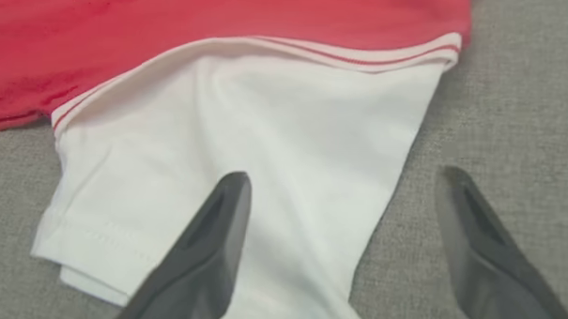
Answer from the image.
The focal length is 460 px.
**Question:** Ranking the spot at (11,129) and the spot at (315,15) by distance from the camera, which comes out farther? Tell me briefly.
**Answer:** Looks like the spot at (11,129).

**Question:** distance camera the spot at (377,288)
Answer in a sentence.
**Answer:** It's 0.132 meters away.

**Question:** Which sits closer to the camera, the spot at (347,182) or the spot at (91,300), in this frame? Tell me briefly.
**Answer:** Looks like the spot at (347,182).

**Question:** Which is more close to camera, the spot at (412,87) or the spot at (463,189)? Tell me briefly.
**Answer:** Going with the spot at (463,189).

